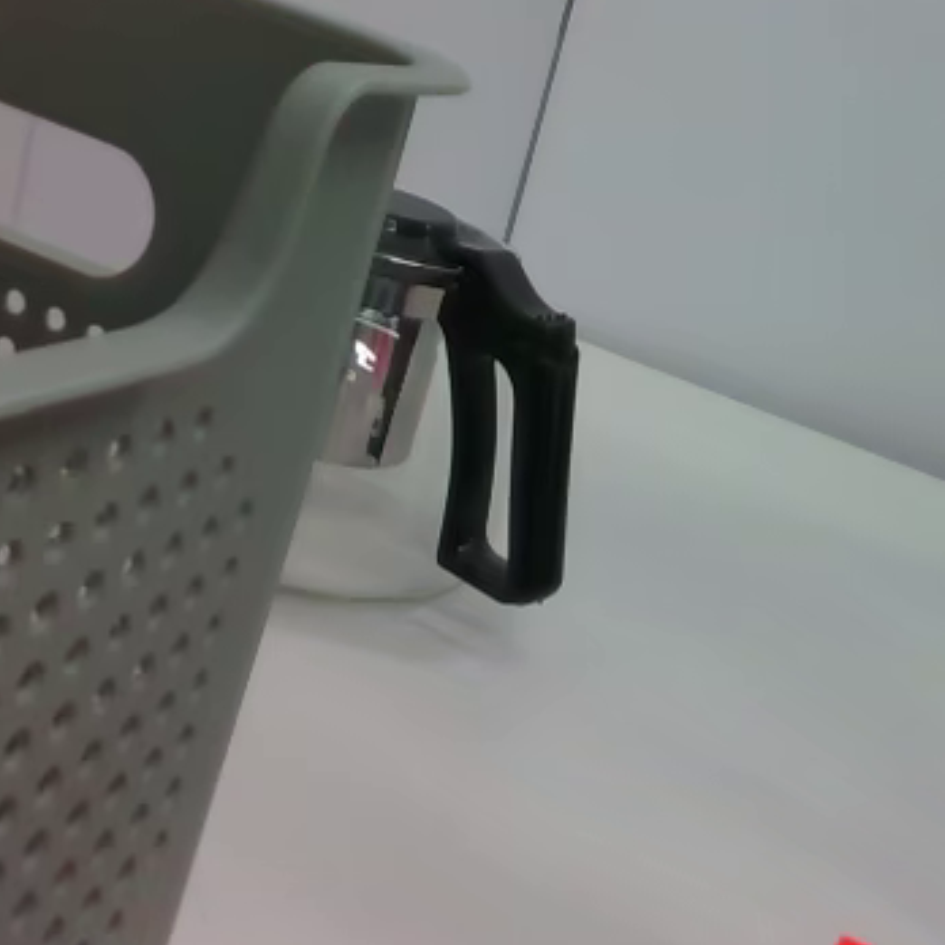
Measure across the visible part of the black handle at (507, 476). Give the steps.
Actual span ≈ 10.9 cm
Opposite edges: (506, 248), (509, 603)
Span in the image = √((509 − 506)² + (603 − 248)²) = 355 px
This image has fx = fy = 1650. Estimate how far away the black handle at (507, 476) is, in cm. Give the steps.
Distance from the camera = focal length × actual span / span in the image = 1650 × 10.9 / 355 = 50.7 cm
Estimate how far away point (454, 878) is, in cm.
40.2
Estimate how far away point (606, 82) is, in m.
0.901
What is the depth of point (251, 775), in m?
0.418
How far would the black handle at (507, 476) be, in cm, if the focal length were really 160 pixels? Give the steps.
Distance from the camera = focal length × actual span / span in the image = 160 × 10.9 / 355 = 4.9 cm
